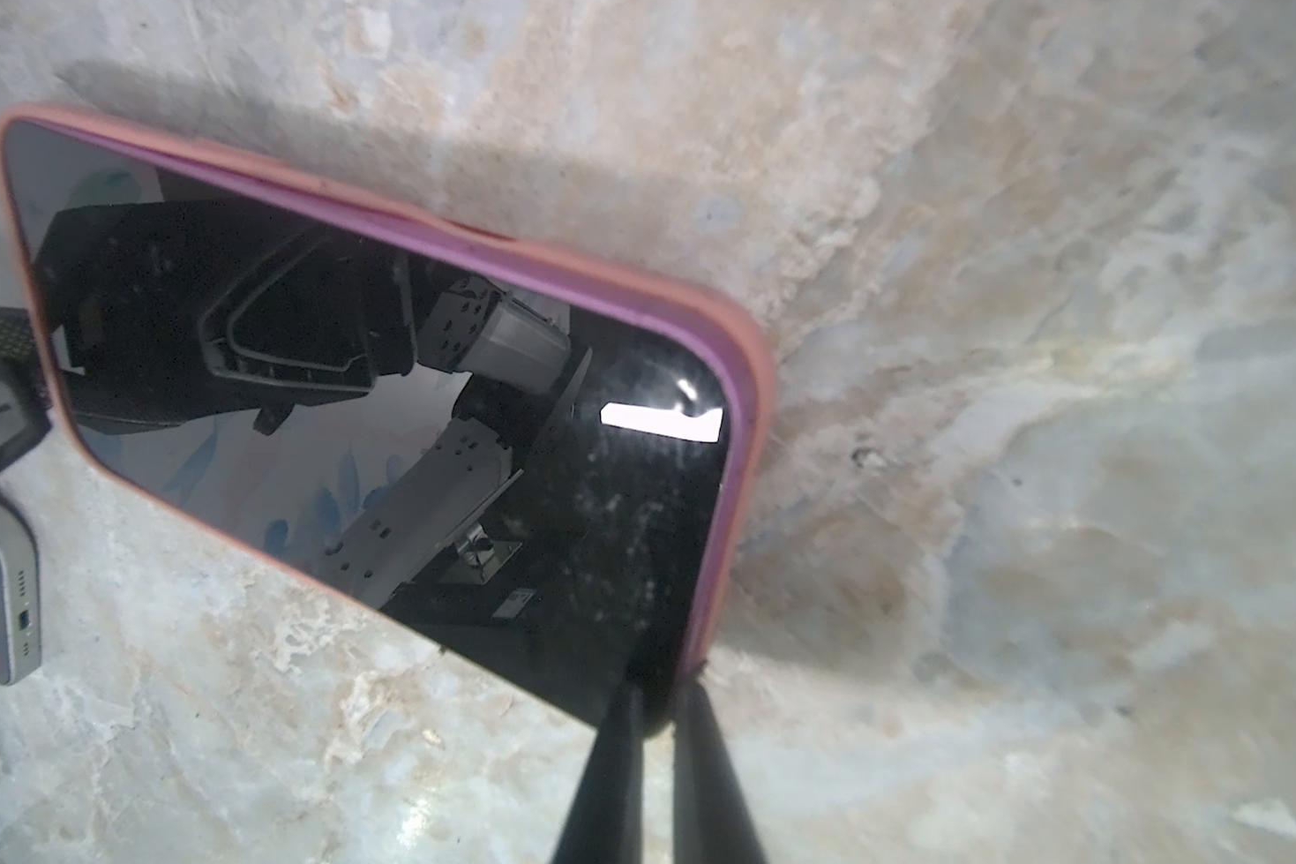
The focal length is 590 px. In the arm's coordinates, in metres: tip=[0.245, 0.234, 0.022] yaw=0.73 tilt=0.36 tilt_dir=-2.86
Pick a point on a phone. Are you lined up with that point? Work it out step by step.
Phone: at (401, 414)
Going straight down, the gripper lands at: (679, 640)
Offset right in the picture ~ -0.040 m
Offset up in the picture ~ 0.044 m
Picture right, in the arm's axes = (cos(yaw), sin(yaw)) = (cos(0.73), sin(0.73)) = (0.745, 0.667)
Picture up, in the arm's axes = (-sin(yaw), cos(yaw)) = (-0.667, 0.745)
Move = offset right * picture right + offset up * picture up = -0.040 * (0.745, 0.667) + 0.044 * (-0.667, 0.745) = (-0.059, 0.006) m
Target = tip + move = (0.245, 0.234) + (-0.059, 0.006) = (0.186, 0.240) m
Distance to move = sqrt((-0.059)**2 + 0.006**2) = 0.059 m
Lined up (within 0.02 m)? 0.059 >= 0.02, so no
